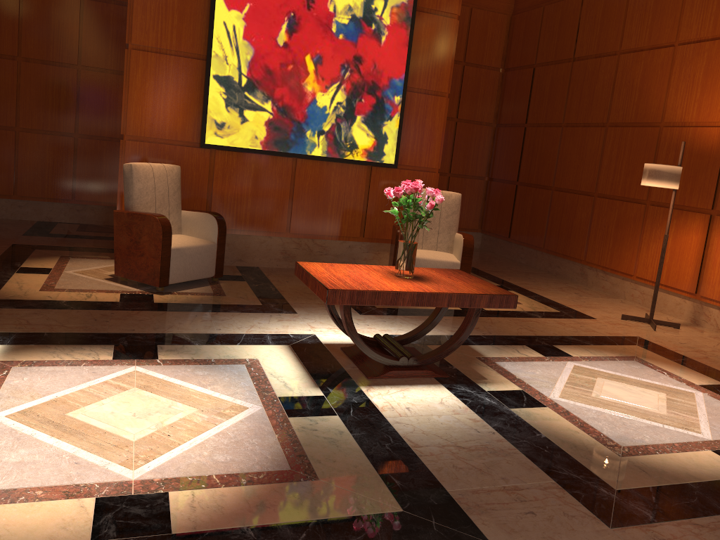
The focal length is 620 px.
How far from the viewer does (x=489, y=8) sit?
29.4 feet

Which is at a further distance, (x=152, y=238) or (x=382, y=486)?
(x=152, y=238)

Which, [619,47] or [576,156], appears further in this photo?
[576,156]

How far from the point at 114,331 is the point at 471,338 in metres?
2.44

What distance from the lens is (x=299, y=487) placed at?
2.32 meters

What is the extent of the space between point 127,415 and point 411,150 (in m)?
4.49

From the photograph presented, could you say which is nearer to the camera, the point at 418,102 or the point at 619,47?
the point at 418,102

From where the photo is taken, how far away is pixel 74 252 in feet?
19.6

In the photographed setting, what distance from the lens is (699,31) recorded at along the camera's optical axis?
5.98 metres

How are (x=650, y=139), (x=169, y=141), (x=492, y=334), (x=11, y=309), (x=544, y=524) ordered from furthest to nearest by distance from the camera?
1. (x=650, y=139)
2. (x=169, y=141)
3. (x=492, y=334)
4. (x=11, y=309)
5. (x=544, y=524)

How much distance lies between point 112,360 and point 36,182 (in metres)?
4.97

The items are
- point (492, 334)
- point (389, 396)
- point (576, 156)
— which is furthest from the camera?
point (576, 156)

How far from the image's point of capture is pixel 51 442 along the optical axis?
2.44 metres

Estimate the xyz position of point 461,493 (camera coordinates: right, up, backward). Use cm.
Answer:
(39, -96, -240)

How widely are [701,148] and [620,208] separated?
44.5 inches

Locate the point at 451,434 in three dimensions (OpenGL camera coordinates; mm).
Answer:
(430, -887, -2922)

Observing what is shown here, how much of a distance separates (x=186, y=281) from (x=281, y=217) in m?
1.29

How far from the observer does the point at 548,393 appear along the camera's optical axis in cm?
361

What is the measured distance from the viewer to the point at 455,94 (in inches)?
354

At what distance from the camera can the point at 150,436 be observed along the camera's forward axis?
257 cm

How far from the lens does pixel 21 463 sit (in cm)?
227

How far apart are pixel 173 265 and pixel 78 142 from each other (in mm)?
3486

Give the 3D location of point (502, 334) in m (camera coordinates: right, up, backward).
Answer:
(1.09, -0.68, -4.78)
